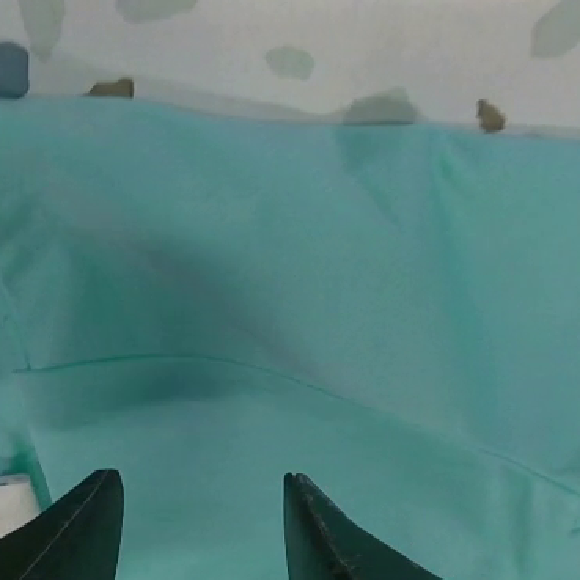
Q: Suppose you stand behind the camera facing the same way. Which shoulder, right or left, is the small white tag at (7,505) farther from?
A: right
Q: Compared with the right side of the image, does the left side show less or more of the small white tag at (7,505)?
A: more
